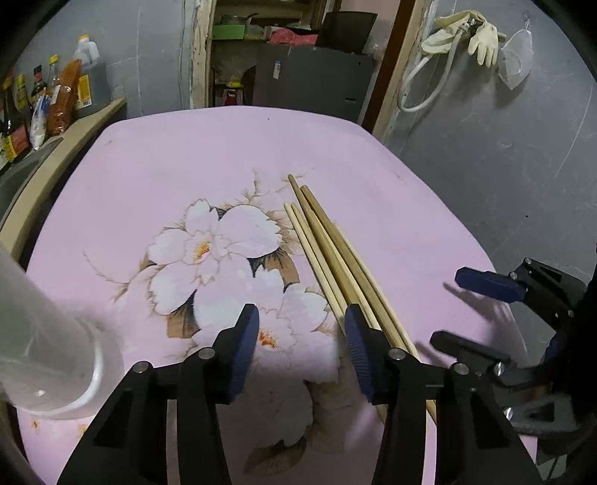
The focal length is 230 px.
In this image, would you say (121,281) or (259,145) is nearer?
(121,281)

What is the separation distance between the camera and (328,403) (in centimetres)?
10.4

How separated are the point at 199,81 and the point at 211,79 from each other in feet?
0.329

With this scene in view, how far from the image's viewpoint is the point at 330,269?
0.530ft

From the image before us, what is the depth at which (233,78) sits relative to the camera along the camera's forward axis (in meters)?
1.388

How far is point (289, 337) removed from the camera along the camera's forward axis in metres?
0.124

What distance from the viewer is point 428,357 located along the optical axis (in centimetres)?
12.9

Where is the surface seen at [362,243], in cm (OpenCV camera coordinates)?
(5.1, -0.7, 18.1)

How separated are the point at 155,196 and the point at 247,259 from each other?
11.0 centimetres

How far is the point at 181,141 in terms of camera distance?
227mm

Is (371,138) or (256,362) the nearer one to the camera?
(256,362)

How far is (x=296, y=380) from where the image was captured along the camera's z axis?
10.9 cm

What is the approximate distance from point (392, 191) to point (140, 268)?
253 millimetres

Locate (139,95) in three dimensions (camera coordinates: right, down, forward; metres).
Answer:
(-0.459, -0.446, 0.416)

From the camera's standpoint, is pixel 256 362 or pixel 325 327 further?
pixel 325 327

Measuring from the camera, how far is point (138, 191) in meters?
0.171

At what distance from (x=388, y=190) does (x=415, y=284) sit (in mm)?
121

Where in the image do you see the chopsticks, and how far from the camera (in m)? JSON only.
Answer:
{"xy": [328, 246], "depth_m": 0.170}
